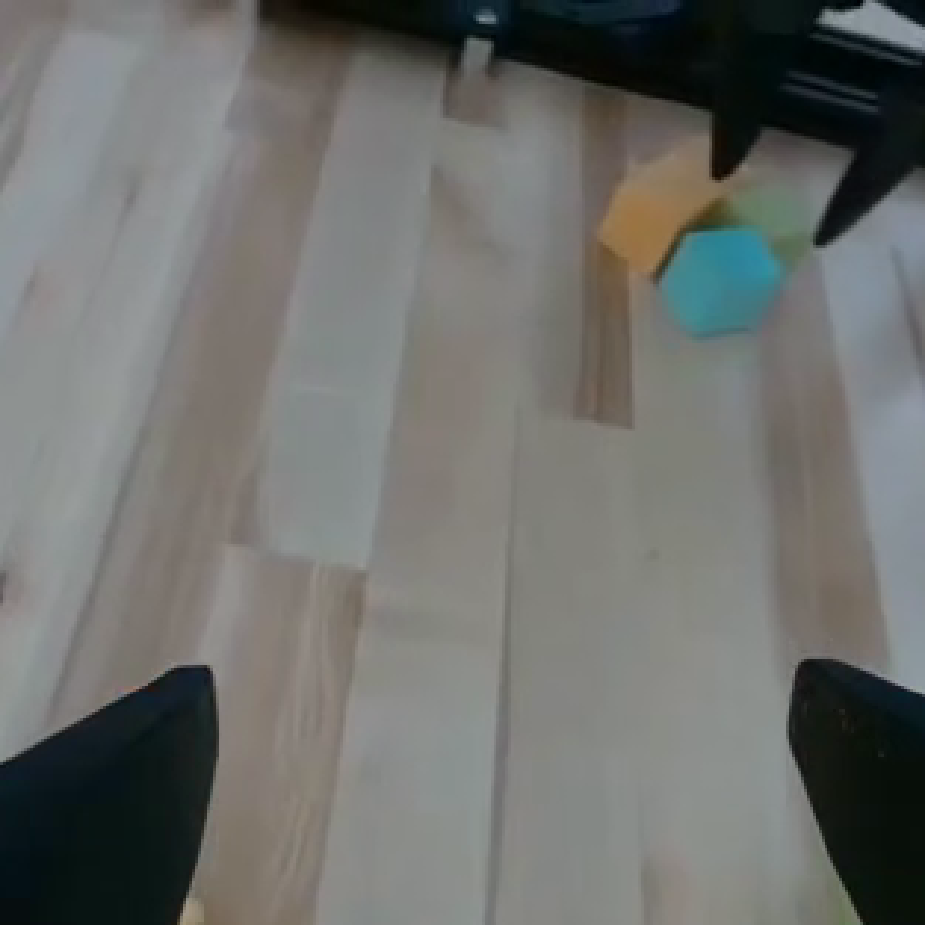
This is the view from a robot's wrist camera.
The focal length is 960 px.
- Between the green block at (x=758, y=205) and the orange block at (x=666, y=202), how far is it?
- 47mm.
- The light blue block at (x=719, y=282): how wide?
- 46mm.
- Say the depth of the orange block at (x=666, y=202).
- 377mm.
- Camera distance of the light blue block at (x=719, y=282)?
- 364mm.
